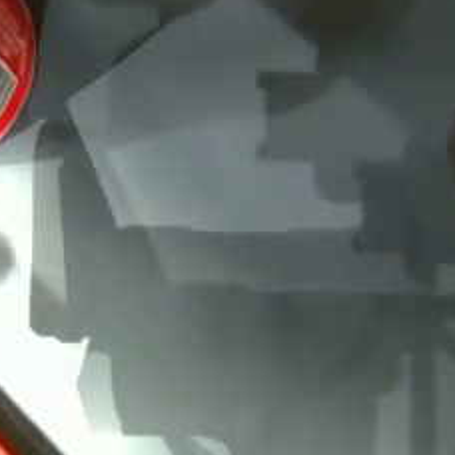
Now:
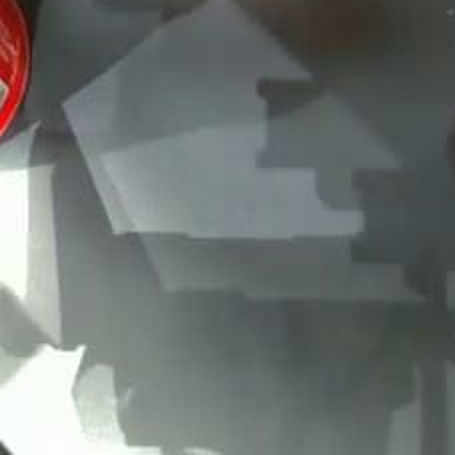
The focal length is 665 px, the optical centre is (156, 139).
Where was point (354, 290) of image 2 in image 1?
[350, 282]
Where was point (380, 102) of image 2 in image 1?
[378, 100]
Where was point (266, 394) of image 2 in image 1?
[265, 381]
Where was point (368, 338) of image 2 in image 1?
[363, 328]
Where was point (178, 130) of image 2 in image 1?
[182, 125]
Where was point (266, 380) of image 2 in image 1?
[265, 368]
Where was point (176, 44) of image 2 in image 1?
[181, 40]
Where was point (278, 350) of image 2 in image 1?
[277, 339]
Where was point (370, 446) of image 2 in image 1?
[363, 431]
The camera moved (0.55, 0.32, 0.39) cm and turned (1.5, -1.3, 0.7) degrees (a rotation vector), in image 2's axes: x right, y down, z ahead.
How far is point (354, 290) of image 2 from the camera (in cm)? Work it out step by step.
Same point in image 1: (350, 282)
Lens distortion: small
Corrected for the turn = (350, 282) rotated by (-1.5, 1.3, -0.7) degrees = (370, 299)
Parallax in x = 370 − 354 = 16 px
Pixels from centre = 370 − 156 = 214 px
Depth = (focal length × move right − pixels from centre × move ahead) / parallax = (665 × 0.55 − 214 × 0.39) / 16 = (365.75 − 83.46) / 16 = 282.29 / 16 = 17.6 cm
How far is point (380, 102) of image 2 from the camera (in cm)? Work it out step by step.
Same point in image 1: (378, 100)
Lens distortion: small
Corrected for the turn = (378, 100) rotated by (-1.5, 1.3, -0.7) degrees = (394, 114)
Parallax in x = 394 − 380 = 14 px
Pixels from centre = 394 − 156 = 238 px
Depth = (focal length × move right − pixels from centre × move ahead) / parallax = (665 × 0.55 − 238 × 0.39) / 14 = (365.75 − 92.82) / 14 = 272.93 / 14 = 19.5 cm
